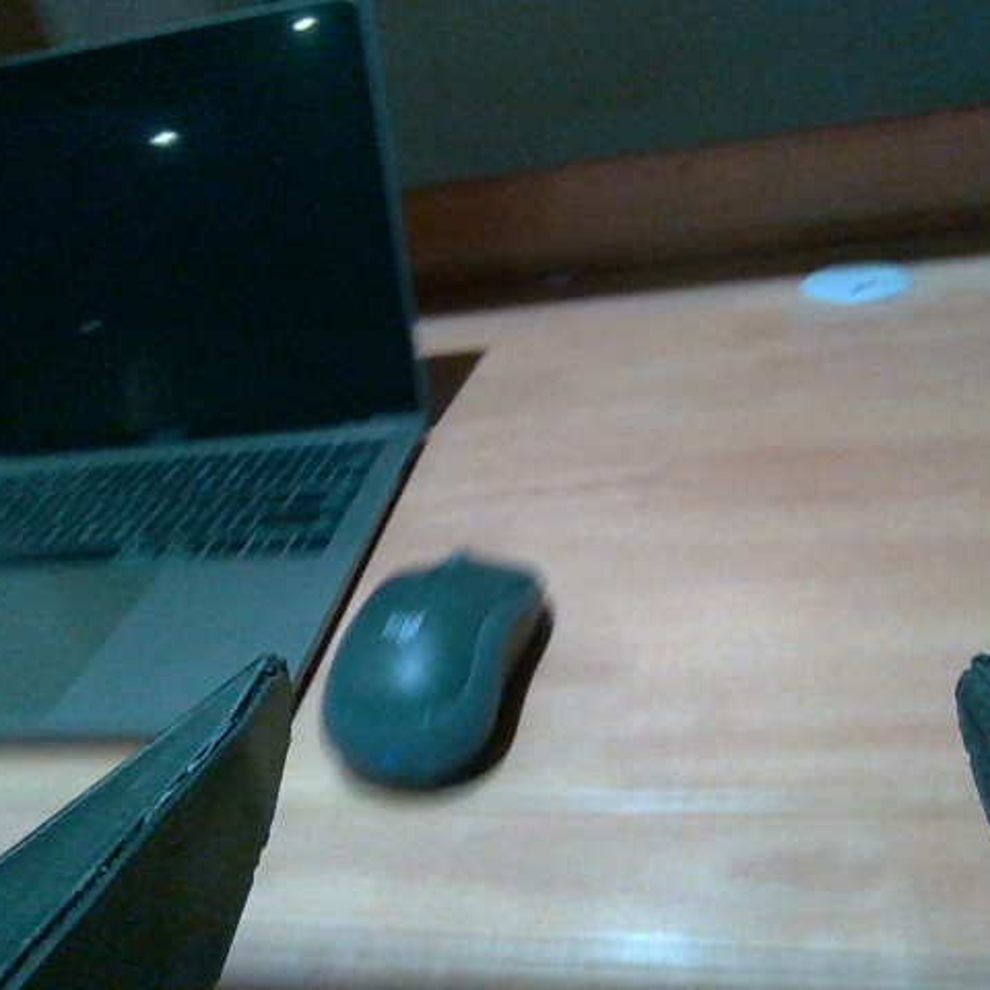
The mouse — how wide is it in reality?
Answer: about 55 mm
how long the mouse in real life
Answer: about 81 mm
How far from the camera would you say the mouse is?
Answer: about 245 mm
